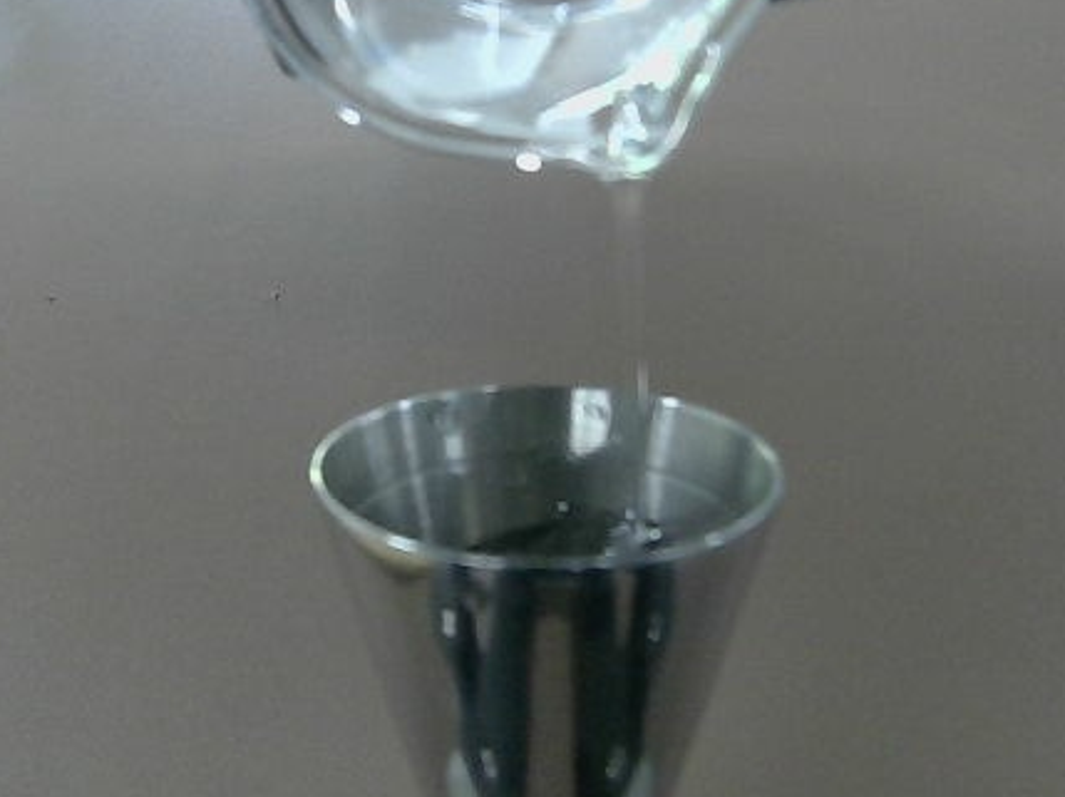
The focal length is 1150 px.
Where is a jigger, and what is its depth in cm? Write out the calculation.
Position in the image: (577, 674)
Opposite edges: (361, 612), (736, 612)
Size in pixels = 736 - 361 = 375 px
True size: about 3.9 cm
Distance from the camera = focal length * true size / size in pixels = 1150 * 3.9 / 375 = 12.0 cm
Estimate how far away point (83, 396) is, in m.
0.418
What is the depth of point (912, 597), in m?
0.308
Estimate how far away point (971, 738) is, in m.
0.275
